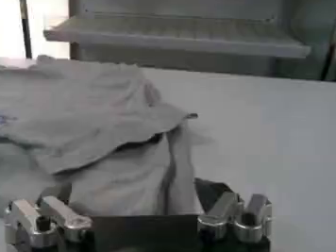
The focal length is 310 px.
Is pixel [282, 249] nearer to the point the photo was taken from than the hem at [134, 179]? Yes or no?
yes

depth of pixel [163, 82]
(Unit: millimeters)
498 mm

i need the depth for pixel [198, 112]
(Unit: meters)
0.411 m

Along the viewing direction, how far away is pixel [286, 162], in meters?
0.319 m

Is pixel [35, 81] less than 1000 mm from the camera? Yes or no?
yes

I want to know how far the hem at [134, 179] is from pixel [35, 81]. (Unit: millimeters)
290 mm

